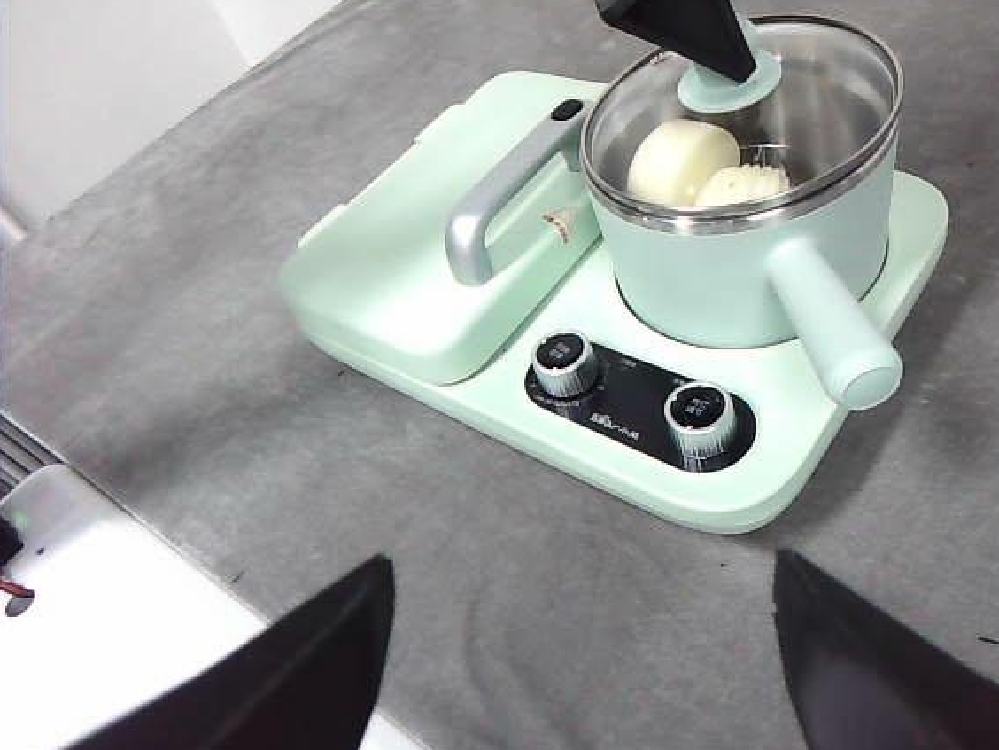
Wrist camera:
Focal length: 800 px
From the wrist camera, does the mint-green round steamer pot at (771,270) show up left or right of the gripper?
right

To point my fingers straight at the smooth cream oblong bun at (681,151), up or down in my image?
up

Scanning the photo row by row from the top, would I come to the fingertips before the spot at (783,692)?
yes

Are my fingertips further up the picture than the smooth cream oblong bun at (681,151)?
no

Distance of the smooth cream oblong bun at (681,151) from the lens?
approximately 0.421 metres

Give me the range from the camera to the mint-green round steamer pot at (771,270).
approximately 0.369 metres

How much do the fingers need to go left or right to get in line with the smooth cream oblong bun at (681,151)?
right 0.053 metres

